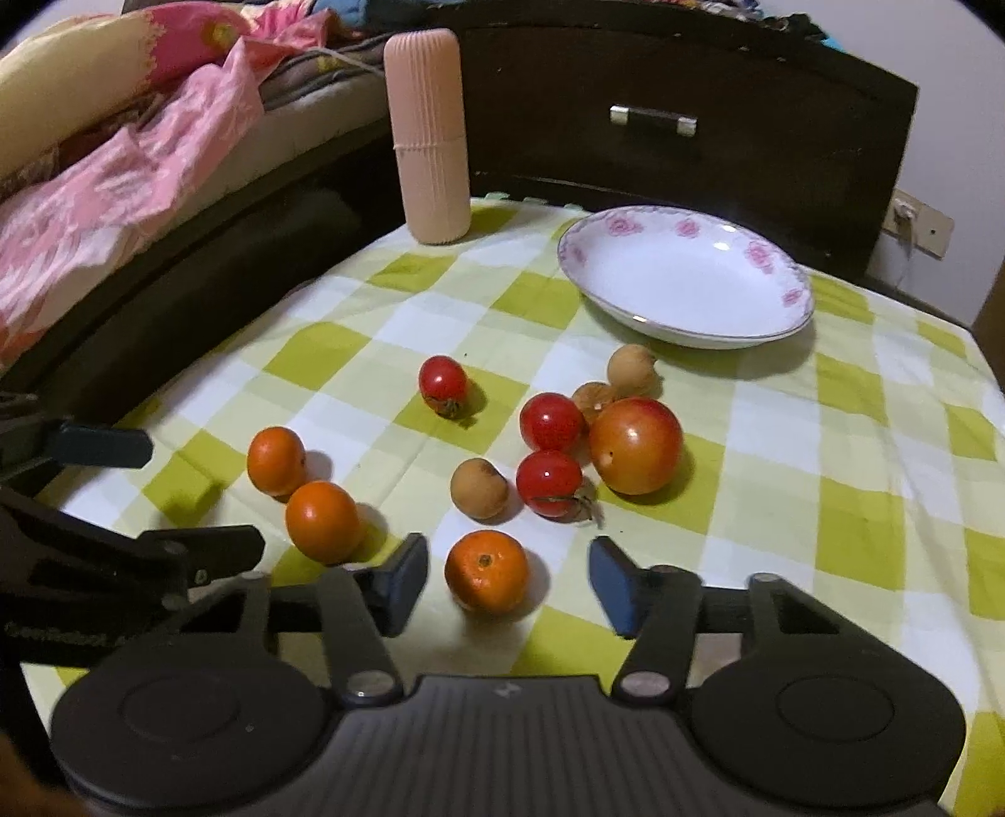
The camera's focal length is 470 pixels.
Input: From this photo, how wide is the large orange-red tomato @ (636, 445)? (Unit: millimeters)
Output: 42 millimeters
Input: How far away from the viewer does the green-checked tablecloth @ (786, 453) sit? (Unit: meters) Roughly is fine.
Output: 0.22 meters
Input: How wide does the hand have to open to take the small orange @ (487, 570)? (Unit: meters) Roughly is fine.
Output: 0.03 meters
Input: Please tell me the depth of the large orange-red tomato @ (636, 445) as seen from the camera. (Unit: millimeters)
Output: 191 millimeters
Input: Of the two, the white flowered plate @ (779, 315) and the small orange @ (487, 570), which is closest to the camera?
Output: the small orange
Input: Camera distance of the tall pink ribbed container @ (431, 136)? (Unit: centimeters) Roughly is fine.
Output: 31 centimeters
